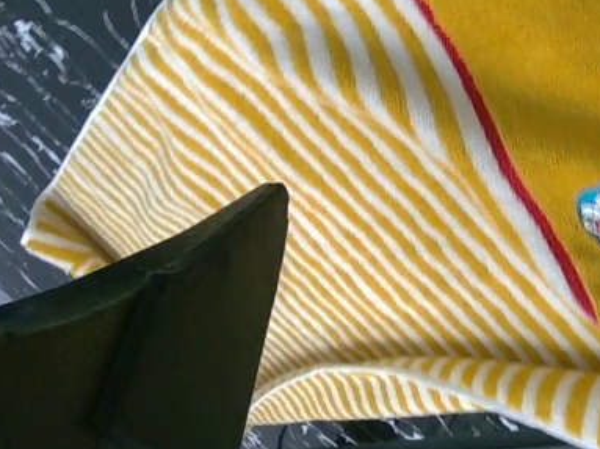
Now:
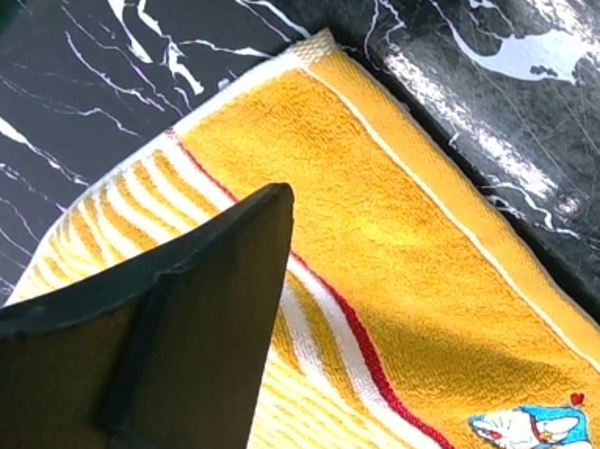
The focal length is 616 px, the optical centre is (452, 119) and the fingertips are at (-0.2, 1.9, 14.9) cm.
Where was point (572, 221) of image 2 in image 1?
out of view
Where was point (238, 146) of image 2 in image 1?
out of view
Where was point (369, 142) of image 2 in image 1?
out of view
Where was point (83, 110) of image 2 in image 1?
out of view
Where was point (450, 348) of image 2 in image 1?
[571, 118]
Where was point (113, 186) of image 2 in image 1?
out of view
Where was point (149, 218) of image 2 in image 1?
out of view
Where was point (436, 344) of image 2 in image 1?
[557, 114]
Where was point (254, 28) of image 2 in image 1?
out of view
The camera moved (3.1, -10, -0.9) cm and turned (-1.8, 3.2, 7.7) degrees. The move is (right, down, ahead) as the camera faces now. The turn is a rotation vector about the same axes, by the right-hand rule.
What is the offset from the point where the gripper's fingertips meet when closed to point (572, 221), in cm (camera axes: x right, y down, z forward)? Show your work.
Same point in image 1: out of view, so can't triangulate
Depth ~ 18.2 cm
Right of the camera = (x - centre x) * depth / focal length = (572 - 452) * 18.2 / 616 = 3.5 cm
Down from the camera = (y - centre y) * depth / focal length = (221 - 119) * 18.2 / 616 = 3.0 cm
Offset = (right, down, depth) - fingertips = (3.5, 3.0, 18.2) - (-0.2, 1.9, 14.9) = (3.7, 1.1, 3.3) cm
If I closed now, would that point be between the fingertips? no
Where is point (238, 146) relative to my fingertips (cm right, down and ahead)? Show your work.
Same point in image 1: out of view, so can't triangulate
Depth ~ 20.3 cm
Right of the camera = (x - centre x) * depth / focal length = (238 - 452) * 20.3 / 616 = -7.1 cm
Down from the camera = (y - centre y) * depth / focal length = (146 - 119) * 20.3 / 616 = 0.9 cm
Offset = (right, down, depth) - fingertips = (-7.1, 0.9, 20.3) - (-0.2, 1.9, 14.9) = (-6.9, -1.0, 5.4) cm
If I closed now, would that point be between the fingertips? no
